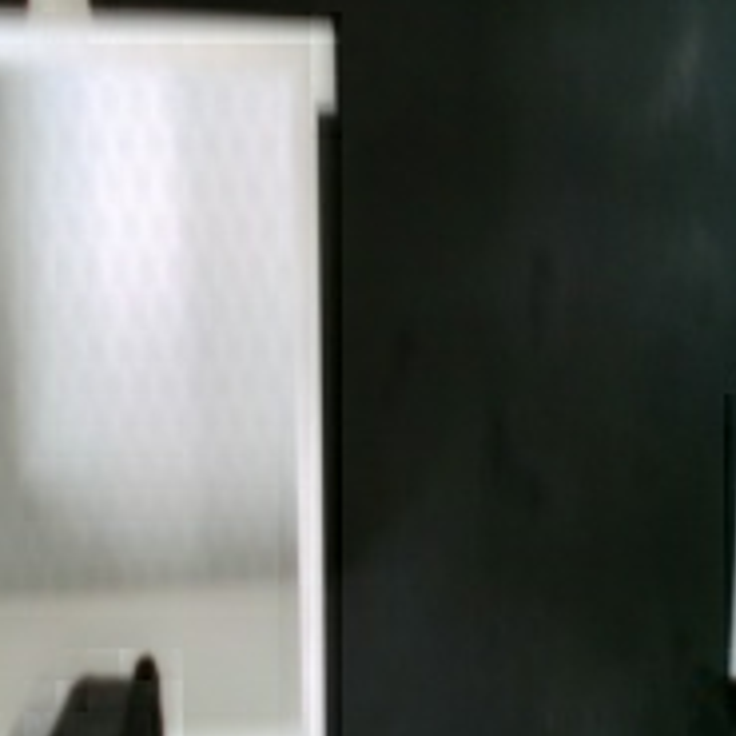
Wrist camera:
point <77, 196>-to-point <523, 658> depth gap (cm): 3
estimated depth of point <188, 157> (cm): 16
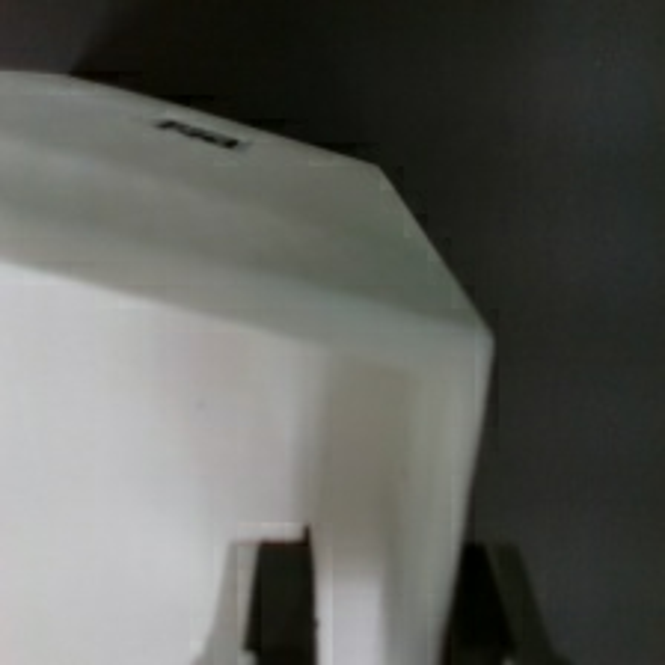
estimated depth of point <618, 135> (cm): 18
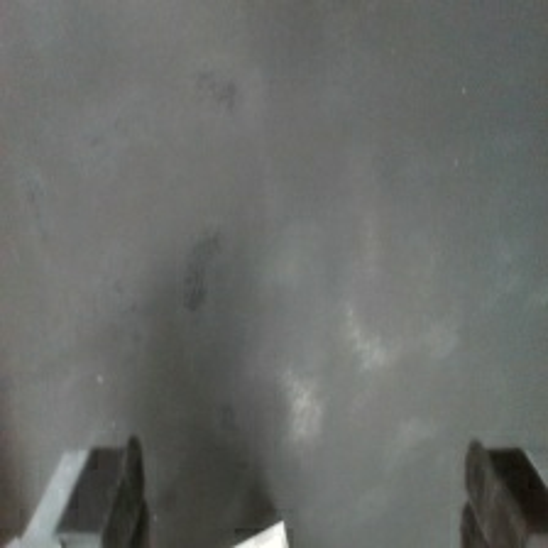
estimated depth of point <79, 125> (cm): 12
